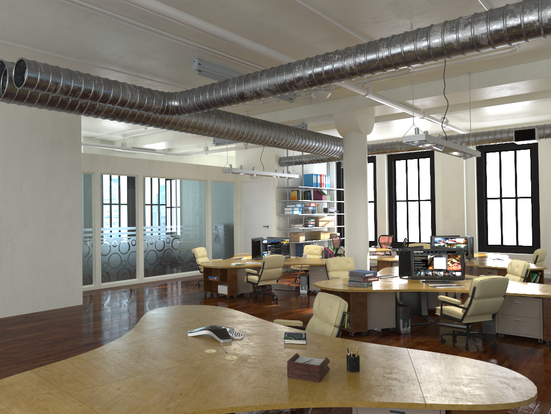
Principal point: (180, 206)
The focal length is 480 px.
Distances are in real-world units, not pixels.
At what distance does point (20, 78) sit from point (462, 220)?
46.5 feet

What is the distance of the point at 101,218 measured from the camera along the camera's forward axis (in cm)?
1261

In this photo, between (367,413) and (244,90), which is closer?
(367,413)

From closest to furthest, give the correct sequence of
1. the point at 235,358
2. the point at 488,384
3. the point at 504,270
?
1. the point at 488,384
2. the point at 235,358
3. the point at 504,270

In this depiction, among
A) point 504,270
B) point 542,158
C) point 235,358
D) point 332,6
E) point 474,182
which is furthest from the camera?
point 474,182

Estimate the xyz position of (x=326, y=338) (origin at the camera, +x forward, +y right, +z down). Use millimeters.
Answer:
(4403, 1349, 1214)

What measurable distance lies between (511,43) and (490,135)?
794 cm

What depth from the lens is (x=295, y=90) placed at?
576cm

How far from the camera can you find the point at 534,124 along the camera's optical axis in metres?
13.7

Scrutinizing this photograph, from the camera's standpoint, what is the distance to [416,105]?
32.8ft

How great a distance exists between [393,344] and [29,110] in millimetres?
7650

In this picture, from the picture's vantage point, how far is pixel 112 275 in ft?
42.1

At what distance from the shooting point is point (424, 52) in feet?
15.2

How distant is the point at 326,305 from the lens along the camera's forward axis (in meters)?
5.08

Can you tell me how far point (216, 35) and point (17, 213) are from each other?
18.1ft

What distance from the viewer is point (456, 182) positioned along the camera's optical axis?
588 inches

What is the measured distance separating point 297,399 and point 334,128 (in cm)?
1169

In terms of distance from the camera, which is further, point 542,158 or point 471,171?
point 471,171

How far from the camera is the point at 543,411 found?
452cm

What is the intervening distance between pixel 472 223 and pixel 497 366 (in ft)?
43.0

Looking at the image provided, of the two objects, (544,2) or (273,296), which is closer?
(544,2)

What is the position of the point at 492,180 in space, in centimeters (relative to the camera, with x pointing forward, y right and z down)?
(2058, 1348, -113)

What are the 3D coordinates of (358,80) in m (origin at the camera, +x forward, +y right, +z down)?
(9.17, 3.43, -2.42)
